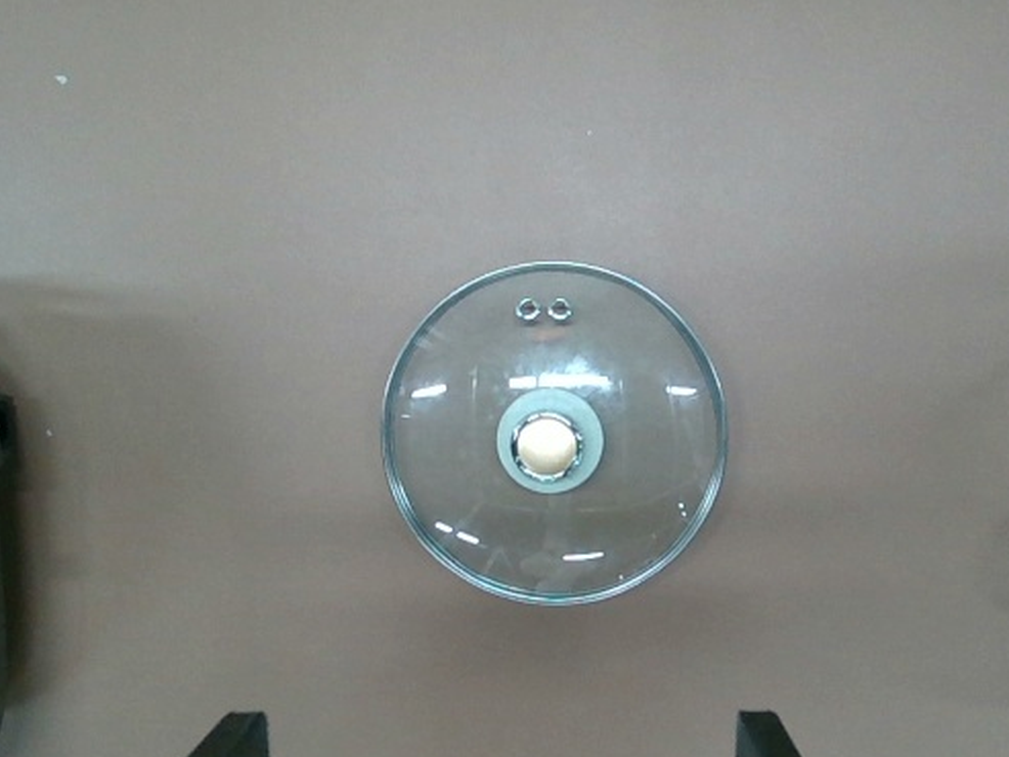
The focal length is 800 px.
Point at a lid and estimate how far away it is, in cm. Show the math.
Position in the image: (555, 422)
Endpoints: (383, 433), (725, 433)
Size in the image = 725 - 383 = 342 px
Real size ≈ 23.7 cm
Depth = focal length · real size / size in the image = 800 · 23.7 / 342 = 55.4 cm
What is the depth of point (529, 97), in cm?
52.5
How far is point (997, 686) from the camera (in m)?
0.562
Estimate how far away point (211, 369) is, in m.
0.556
